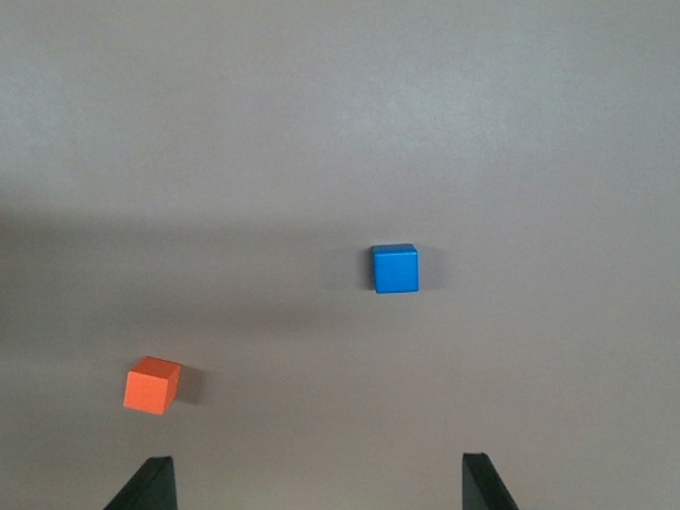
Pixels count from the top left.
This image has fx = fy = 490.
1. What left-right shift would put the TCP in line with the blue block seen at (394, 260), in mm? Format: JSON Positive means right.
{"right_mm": 63}
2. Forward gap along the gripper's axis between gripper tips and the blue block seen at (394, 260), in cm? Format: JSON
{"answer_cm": 40.0}
